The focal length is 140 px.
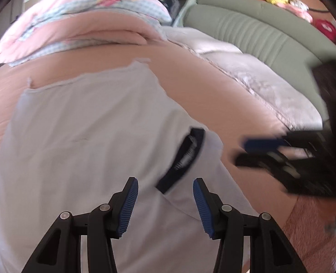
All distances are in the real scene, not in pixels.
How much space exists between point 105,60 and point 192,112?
33.3cm

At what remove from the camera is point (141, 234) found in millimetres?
123

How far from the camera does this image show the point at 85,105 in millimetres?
225

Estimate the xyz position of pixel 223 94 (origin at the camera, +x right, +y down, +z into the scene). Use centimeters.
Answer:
(15.5, -11.9, 36.0)

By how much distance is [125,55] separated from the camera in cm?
41.5

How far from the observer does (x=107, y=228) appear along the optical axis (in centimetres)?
5.8

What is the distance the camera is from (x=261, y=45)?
55.6 cm

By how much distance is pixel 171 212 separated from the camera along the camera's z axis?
0.15m

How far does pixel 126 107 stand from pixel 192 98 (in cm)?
14.7

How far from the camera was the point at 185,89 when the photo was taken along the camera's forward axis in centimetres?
32.7

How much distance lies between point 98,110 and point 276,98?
1.781 ft

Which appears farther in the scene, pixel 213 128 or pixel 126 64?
pixel 126 64

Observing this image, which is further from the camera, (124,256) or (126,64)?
(126,64)

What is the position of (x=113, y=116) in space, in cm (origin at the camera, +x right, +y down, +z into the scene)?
(-9.0, -3.4, 22.2)

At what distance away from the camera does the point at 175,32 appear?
0.75 metres

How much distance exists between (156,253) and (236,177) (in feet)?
0.52

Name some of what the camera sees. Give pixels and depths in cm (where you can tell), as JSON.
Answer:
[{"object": "dark navy cuff", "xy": [183, 159]}, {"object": "pale blanket", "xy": [258, 79], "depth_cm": 44.5}, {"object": "pink quilt", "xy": [80, 22]}, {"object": "green headboard", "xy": [258, 33]}, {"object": "pink bedsheet", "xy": [212, 97], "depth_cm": 33.1}]

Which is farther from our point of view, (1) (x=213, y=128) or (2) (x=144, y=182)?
(1) (x=213, y=128)
